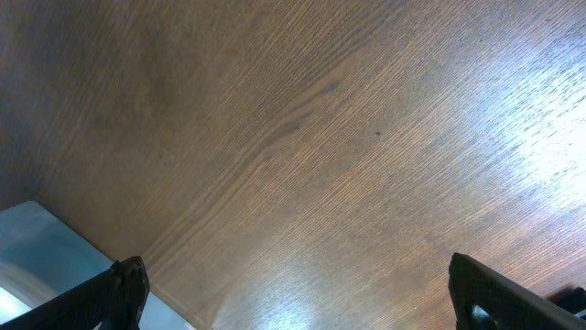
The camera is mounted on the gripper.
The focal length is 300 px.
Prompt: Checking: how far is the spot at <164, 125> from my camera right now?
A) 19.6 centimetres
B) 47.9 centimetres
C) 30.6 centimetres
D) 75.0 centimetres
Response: C

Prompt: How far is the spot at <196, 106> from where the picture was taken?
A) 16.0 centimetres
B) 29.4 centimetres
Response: B

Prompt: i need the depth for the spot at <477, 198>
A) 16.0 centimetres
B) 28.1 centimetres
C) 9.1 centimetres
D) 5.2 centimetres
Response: B

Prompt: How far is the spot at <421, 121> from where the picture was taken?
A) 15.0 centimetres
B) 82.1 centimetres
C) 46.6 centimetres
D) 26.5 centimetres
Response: D

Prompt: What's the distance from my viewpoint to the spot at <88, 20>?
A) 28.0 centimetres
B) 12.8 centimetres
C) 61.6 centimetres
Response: A

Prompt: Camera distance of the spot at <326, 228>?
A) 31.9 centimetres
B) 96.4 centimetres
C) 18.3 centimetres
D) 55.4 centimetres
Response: A

